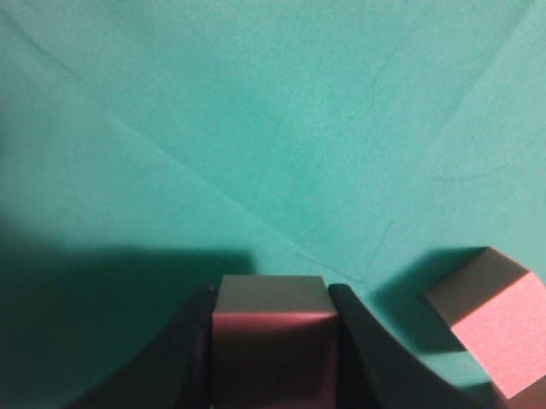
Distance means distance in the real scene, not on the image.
The distance of the point at (x=323, y=143) from the point at (x=279, y=202) is about 28 mm.
The point at (x=267, y=32) lies at roughly 153 mm from the camera.
The distance separating the point at (x=121, y=162) and the point at (x=455, y=264) is roughly 134 mm.
From the lens, the point at (x=121, y=162) is about 165 mm away.
From the lens, the point at (x=455, y=264) is about 158 mm away.
Along the camera's viewing axis, the point at (x=323, y=143) is 156 mm out.
